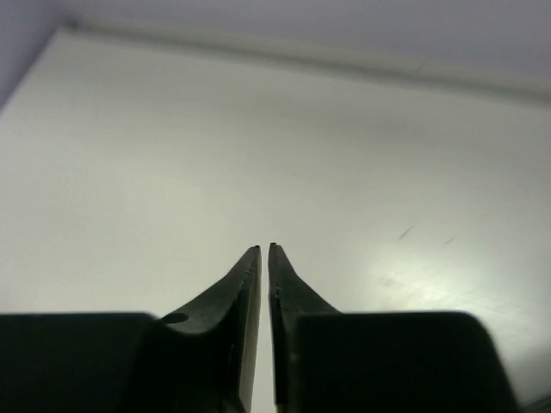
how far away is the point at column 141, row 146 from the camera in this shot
Somewhere near 44.7 centimeters.
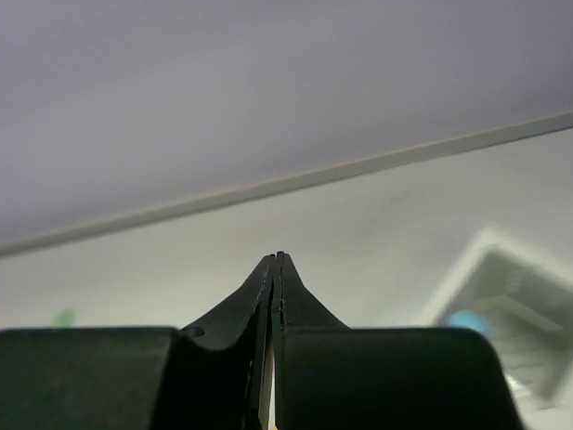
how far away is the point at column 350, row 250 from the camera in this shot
Somewhere near 44.0 centimeters.
